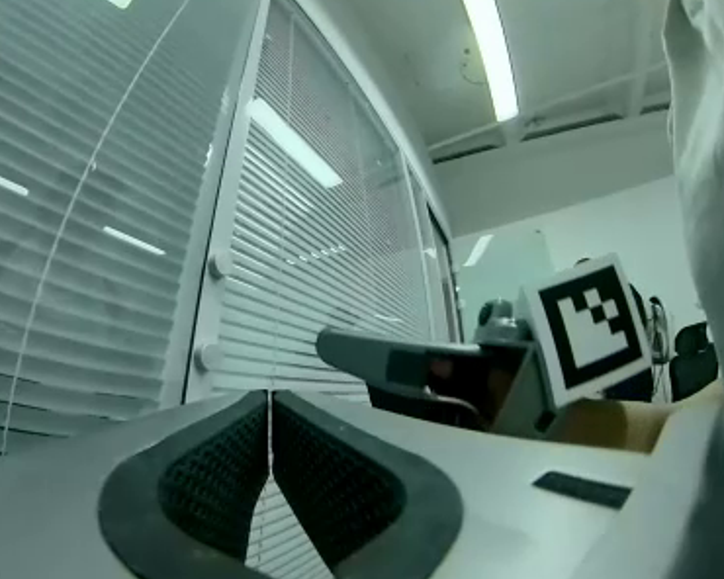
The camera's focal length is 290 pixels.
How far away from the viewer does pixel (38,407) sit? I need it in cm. 15.2
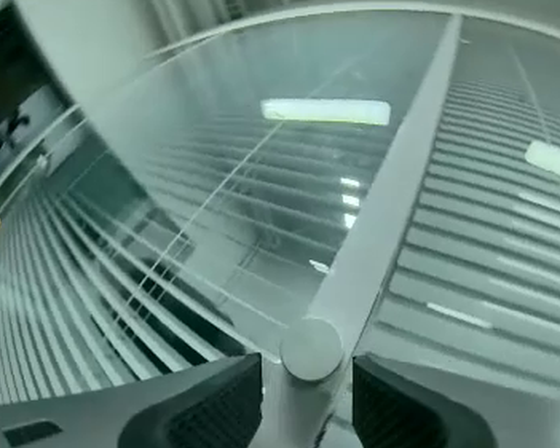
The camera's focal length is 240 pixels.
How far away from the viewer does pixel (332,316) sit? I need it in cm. 11.6
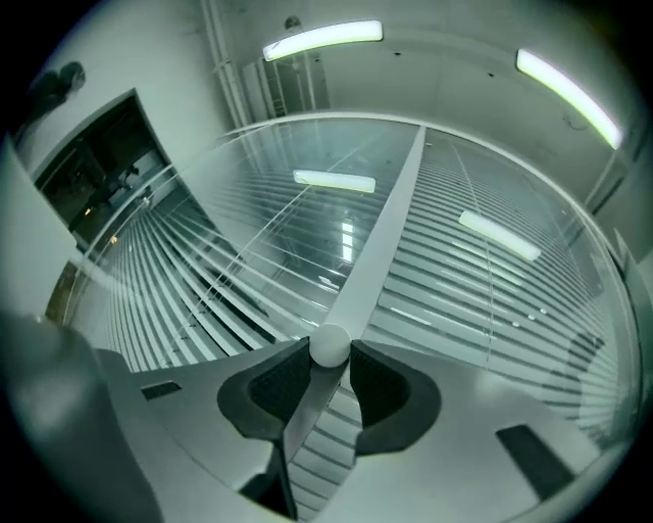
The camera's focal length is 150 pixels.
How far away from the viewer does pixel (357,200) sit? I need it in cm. 25.9
